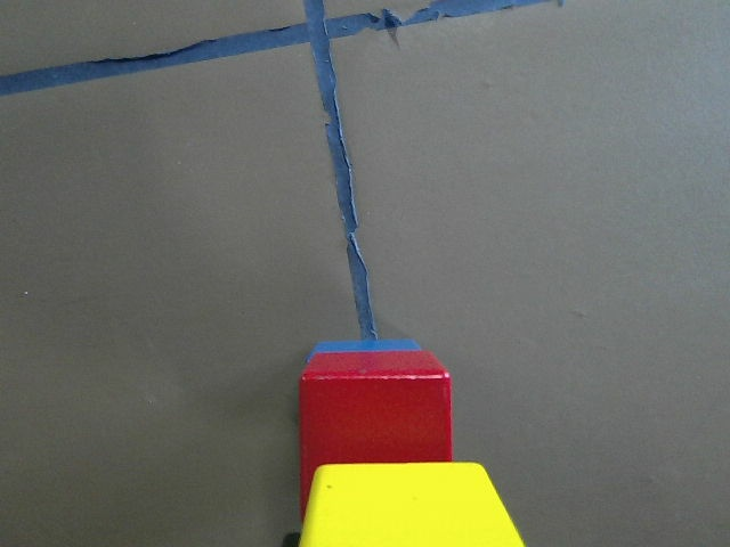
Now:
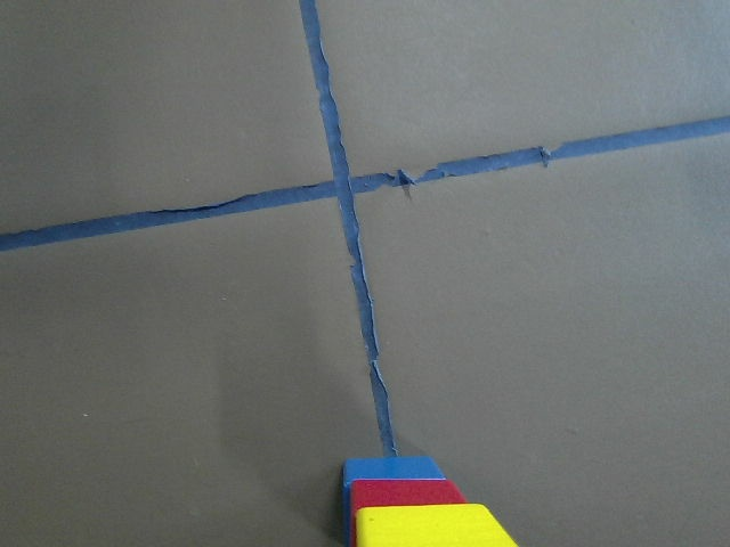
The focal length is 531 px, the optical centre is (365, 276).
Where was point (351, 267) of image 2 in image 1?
[326, 125]
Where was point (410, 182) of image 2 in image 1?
[397, 25]
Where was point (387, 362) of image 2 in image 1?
[367, 236]
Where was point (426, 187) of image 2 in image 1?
[416, 30]
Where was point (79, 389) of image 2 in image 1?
[20, 263]
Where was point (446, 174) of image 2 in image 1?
[440, 15]
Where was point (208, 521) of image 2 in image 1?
[167, 408]
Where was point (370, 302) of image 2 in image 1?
[347, 167]
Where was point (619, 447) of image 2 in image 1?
[633, 333]
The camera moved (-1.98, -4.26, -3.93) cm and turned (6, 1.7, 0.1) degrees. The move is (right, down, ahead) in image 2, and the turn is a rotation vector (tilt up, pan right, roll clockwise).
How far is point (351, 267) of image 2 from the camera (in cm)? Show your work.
In image 1: (326, 125)
Lens distortion: small
With the camera's turn undone = (326, 125) rotated by (-6, -1.7, -0.1) degrees = (311, 183)
Parallax in y = 183 - 267 = -84 px
Pixels from centre = 183 - 276 = -93 px
Depth = (focal length * move down - pixels from centre * move ahead) / parallax = (531 * (-4.26) - (-93) * (-3.93)) / (-84) = (-2262.06 - 365.49) / (-84) = -2627.55 / (-84) = 31.3 cm
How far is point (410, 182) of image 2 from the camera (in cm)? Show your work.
In image 1: (397, 25)
Lens distortion: small
With the camera's turn undone = (397, 25) rotated by (-6, -1.7, -0.1) degrees = (380, 90)
Parallax in y = 90 - 182 = -92 px
Pixels from centre = 90 - 276 = -186 px
Depth = (focal length * move down - pixels from centre * move ahead) / parallax = (531 * (-4.26) - (-186) * (-3.93)) / (-92) = (-2262.06 - 730.98) / (-92) = -2993.04 / (-92) = 32.5 cm
